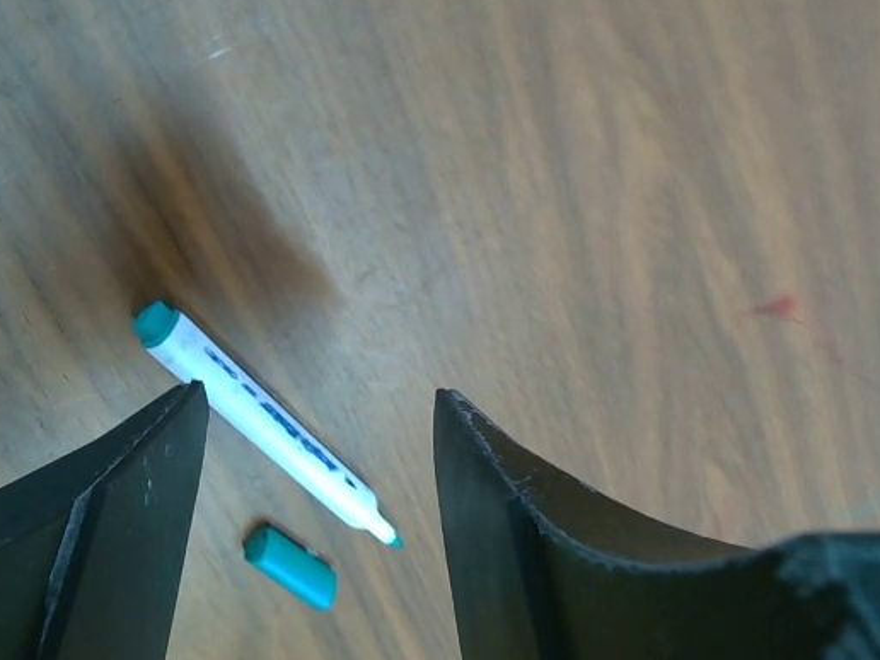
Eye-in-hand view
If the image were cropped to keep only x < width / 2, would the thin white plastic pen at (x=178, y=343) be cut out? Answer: no
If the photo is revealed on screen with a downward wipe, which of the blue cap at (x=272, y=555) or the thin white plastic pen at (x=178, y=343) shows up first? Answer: the thin white plastic pen
